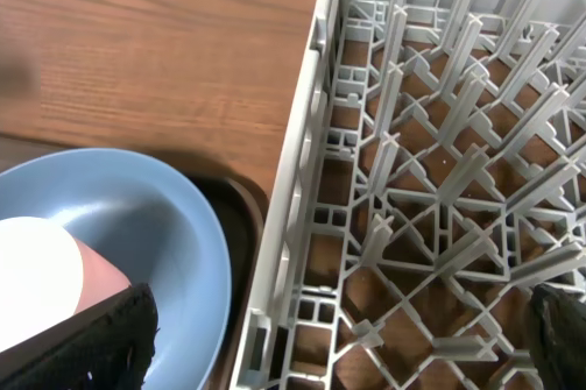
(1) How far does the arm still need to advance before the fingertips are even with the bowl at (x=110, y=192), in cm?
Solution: ~18 centimeters
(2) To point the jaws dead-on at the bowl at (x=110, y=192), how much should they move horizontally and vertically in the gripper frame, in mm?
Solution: left: 168 millimeters; down: 54 millimeters
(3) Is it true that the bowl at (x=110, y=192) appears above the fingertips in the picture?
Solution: yes
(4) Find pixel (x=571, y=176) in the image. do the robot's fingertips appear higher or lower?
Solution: lower
